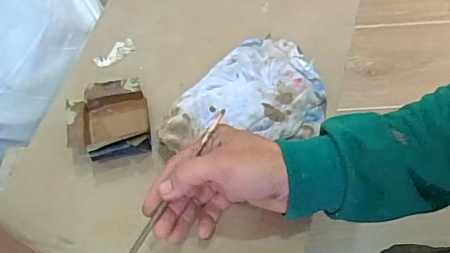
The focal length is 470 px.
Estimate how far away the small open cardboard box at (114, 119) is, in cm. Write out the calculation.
Opposite edges: (67, 120), (149, 120)
True size ≈ 8.2 cm
Size in pixels = 149 − 67 = 82 px
Distance from the camera = focal length × true size ÷ size in pixels = 470 × 8.2 ÷ 82 = 47.0 cm
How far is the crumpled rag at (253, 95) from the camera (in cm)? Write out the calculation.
Opposite edges: (159, 126), (327, 105)
True size ≈ 17.2 cm
Size in pixels = √((327 − 159)² + (126 − 105)²) = 169 px
Distance from the camera = focal length × true size ÷ size in pixels = 470 × 17.2 ÷ 169 = 47.8 cm
